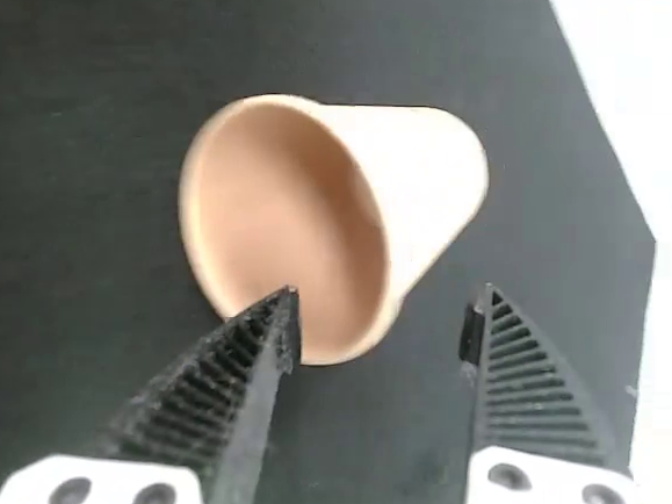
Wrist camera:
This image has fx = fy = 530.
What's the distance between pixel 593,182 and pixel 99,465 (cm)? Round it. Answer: About 50 centimeters
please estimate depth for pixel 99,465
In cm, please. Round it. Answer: About 8 centimeters
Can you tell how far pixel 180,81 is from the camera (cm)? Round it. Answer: About 18 centimeters
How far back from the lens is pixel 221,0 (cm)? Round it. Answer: About 20 centimeters
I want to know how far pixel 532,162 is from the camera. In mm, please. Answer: About 394 millimeters
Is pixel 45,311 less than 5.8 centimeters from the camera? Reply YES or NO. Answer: NO
